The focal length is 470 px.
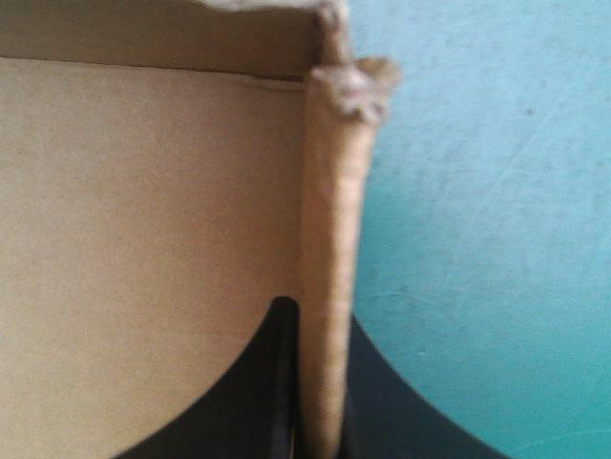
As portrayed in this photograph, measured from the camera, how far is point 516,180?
6.35 inches

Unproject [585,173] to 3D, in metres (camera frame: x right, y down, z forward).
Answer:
(0.095, -0.011, 0.161)

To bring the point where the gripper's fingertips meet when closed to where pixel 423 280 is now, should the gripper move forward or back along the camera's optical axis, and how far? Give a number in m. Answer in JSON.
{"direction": "forward", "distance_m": 0.047}

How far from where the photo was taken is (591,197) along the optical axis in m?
0.163

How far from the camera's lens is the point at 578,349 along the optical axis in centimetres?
17.5

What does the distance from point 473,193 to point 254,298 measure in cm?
8.4

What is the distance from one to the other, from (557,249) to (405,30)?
0.302 ft

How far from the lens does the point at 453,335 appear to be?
0.174 m

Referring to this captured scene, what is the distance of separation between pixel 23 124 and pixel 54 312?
65 millimetres

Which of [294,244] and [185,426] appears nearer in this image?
[185,426]

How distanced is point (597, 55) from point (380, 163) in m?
0.076

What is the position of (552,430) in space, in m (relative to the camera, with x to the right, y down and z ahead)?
(0.095, 0.086, 0.183)

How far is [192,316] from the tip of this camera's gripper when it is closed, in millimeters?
61

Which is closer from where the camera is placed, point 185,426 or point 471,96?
point 185,426

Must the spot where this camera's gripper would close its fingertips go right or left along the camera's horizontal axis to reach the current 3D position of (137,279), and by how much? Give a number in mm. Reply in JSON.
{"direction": "left", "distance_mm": 59}

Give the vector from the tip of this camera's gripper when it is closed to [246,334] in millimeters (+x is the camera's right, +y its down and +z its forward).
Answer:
(-22, 13, 45)

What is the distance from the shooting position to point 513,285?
0.557 feet

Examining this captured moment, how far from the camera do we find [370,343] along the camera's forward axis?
95mm

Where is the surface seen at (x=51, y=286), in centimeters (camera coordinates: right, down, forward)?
(-8.8, 2.7, 16.5)

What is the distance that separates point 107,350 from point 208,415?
0.117 metres

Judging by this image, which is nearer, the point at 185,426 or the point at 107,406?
the point at 185,426

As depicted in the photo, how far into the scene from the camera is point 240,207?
0.157 meters

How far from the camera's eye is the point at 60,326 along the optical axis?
0.553 ft

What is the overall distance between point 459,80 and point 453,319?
0.084 m

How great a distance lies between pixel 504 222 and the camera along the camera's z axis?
165mm
